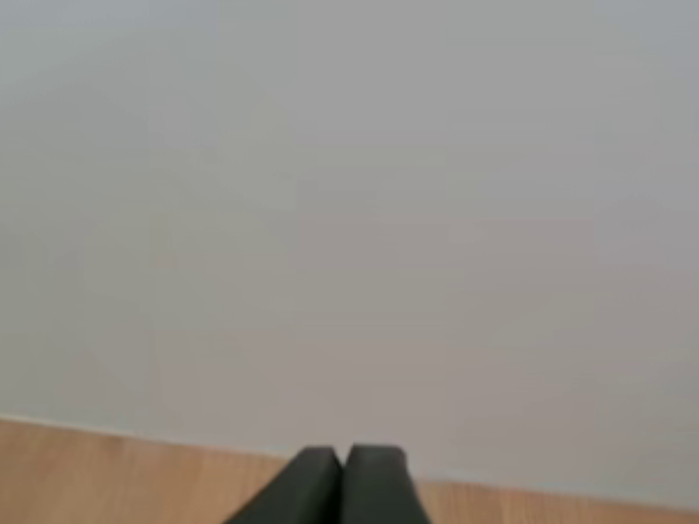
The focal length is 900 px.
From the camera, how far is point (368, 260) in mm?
473

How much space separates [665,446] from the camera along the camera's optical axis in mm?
498

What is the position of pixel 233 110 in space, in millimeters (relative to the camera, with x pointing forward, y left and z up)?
(453, 56, 76)

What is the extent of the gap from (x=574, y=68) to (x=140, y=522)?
0.303 meters

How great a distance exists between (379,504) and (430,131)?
0.363 meters

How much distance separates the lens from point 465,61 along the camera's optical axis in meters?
0.439

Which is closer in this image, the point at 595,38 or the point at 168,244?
the point at 595,38

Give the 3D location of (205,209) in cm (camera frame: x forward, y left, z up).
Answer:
(46.9, 7.2, 2.7)

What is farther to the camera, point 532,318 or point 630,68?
point 532,318

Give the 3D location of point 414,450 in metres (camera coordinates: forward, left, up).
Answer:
(0.505, -0.037, -0.106)

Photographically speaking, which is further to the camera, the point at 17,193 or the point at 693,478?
the point at 693,478

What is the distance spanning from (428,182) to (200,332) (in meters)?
0.145

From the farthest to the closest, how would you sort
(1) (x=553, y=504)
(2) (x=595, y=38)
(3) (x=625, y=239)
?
(1) (x=553, y=504)
(3) (x=625, y=239)
(2) (x=595, y=38)

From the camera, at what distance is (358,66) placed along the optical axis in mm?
442

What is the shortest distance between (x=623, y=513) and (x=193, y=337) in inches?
10.15

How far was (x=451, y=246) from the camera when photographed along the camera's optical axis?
18.44 inches

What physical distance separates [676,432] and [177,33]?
34.3cm

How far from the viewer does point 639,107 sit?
44.1cm

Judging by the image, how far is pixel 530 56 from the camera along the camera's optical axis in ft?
1.431

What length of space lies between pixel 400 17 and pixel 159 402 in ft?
0.796

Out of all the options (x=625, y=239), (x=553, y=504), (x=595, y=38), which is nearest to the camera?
(x=595, y=38)

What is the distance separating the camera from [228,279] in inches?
18.91

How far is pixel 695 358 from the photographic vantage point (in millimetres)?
481
